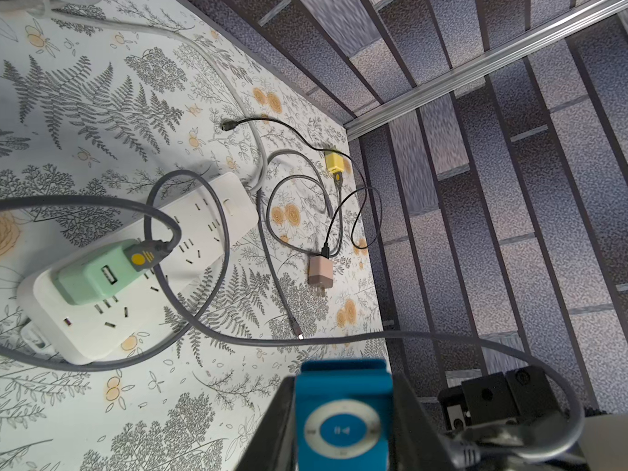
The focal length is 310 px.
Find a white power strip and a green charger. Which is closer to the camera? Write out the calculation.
White power strip: at (85, 331), depth ≈ 22.1 cm
Green charger: at (97, 276), depth ≈ 19.7 cm
Comparison: 19.7 < 22.1
Answer: green charger
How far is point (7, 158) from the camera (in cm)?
23.0
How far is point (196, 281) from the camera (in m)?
0.339
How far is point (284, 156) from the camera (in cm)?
54.7
